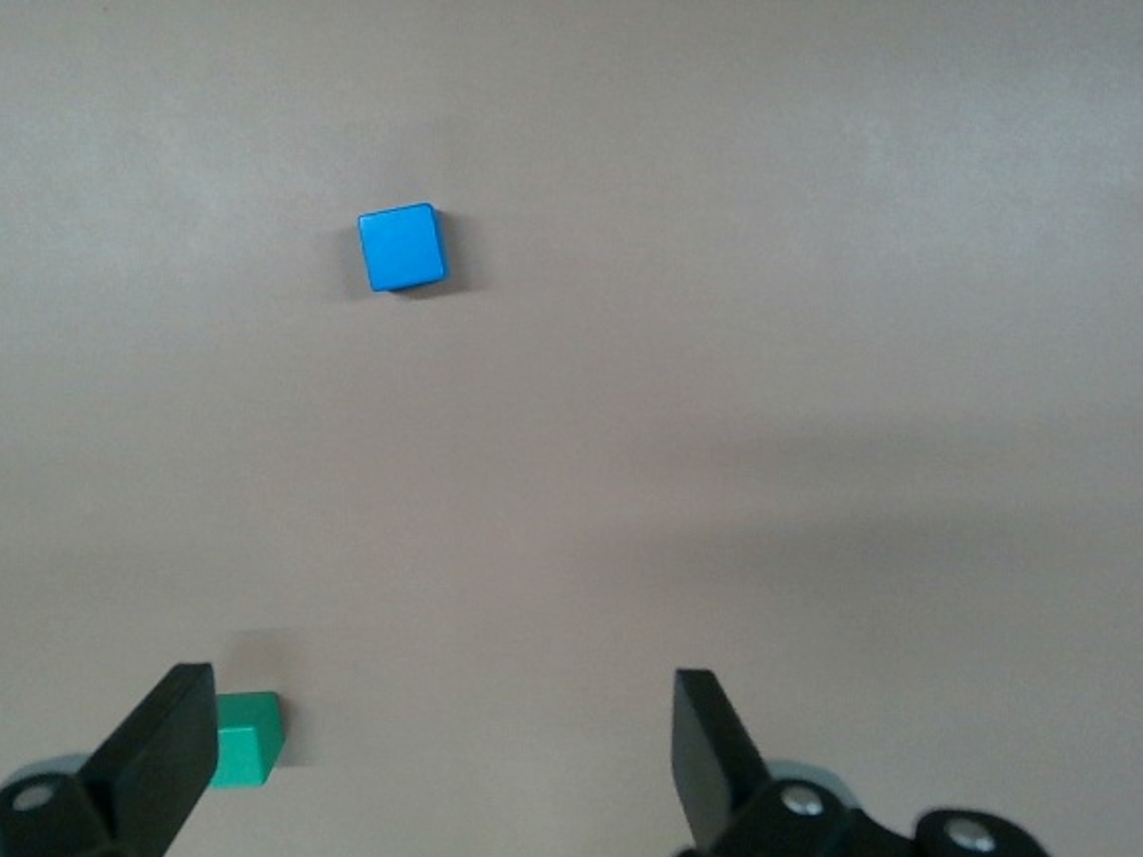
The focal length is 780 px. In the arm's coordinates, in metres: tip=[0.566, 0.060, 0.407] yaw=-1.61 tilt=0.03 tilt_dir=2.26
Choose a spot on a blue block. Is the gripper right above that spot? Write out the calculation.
Blue block: at (401, 248)
Spot straight below the gripper: (495, 412)
Gap right in the picture ~ -0.059 m
Gap up in the picture ~ 0.114 m
Picture right, in the arm's axes = (cos(yaw), sin(yaw)) = (cos(-1.61), sin(-1.61)) = (-0.039, -0.999)
Picture up, in the arm's axes = (-sin(yaw), cos(yaw)) = (0.999, -0.039)
Move = gap right * picture right + gap up * picture up = -0.059 * (-0.039, -0.999) + 0.114 * (0.999, -0.039) = (0.116, 0.054) m
Target = tip + move = (0.566, 0.060) + (0.116, 0.054) = (0.682, 0.114) m
Distance to move = sqrt(0.116**2 + 0.054**2) = 0.128 m
Lined up (within 0.02 m)? 0.128 >= 0.02, so no
